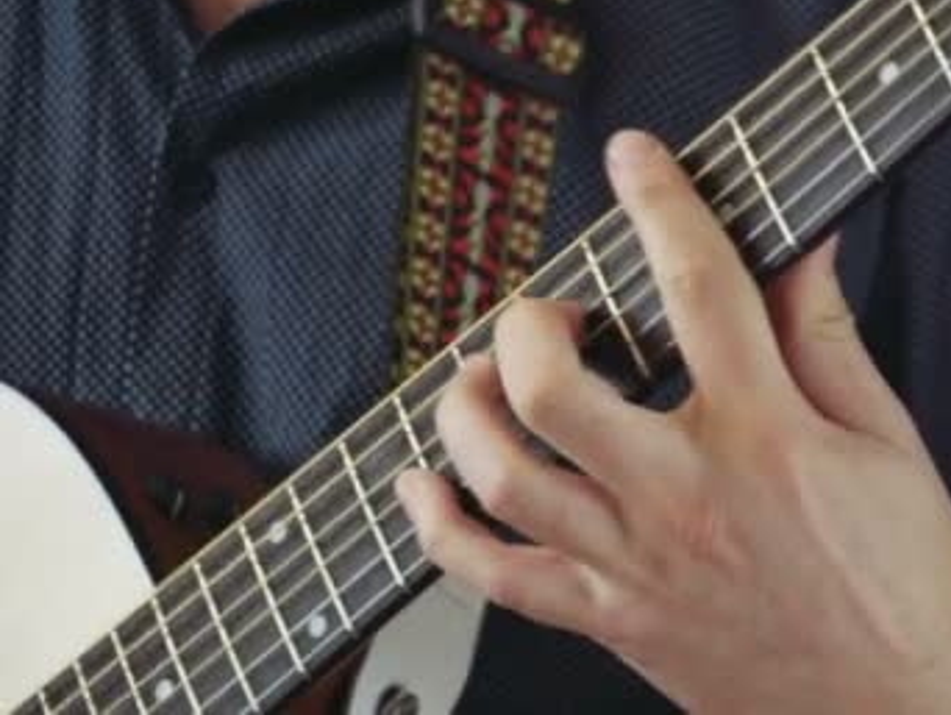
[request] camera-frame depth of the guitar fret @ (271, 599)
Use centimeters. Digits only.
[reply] 142.2
